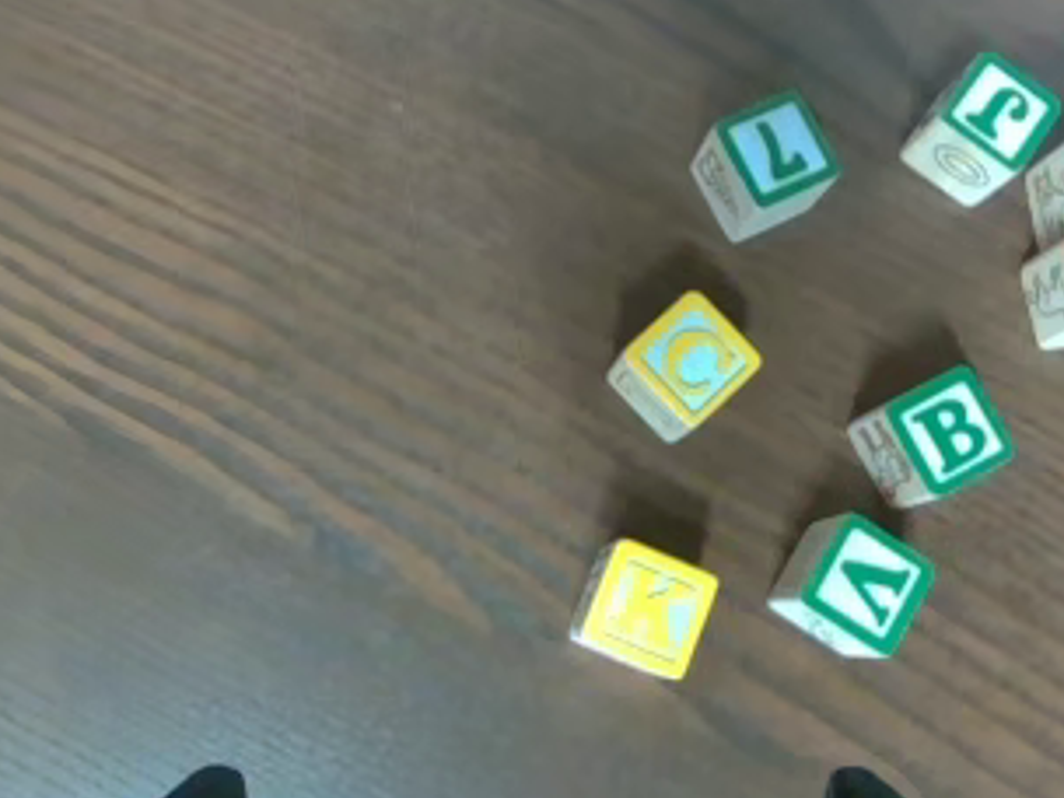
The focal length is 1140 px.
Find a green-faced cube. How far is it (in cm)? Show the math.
Position in the image: (768, 169)
Edges: (704, 196), (823, 136)
Span in pixels = √((823 − 704)² + (196 − 136)²) = 133 px
Physical span ≈ 3.9 cm
Depth = focal length × physical span / span in pixels = 1140 × 3.9 / 133 = 33.4 cm
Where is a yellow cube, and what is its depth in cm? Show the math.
Position in the image: (649, 593)
Edges: (590, 586), (703, 633)
Span in pixels = √((703 − 590)² + (633 − 586)²) = 122 px
Physical span ≈ 3.3 cm
Depth = focal length × physical span / span in pixels = 1140 × 3.3 / 122 = 30.8 cm
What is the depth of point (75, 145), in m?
0.347
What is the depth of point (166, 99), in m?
0.353
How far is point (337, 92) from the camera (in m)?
0.358
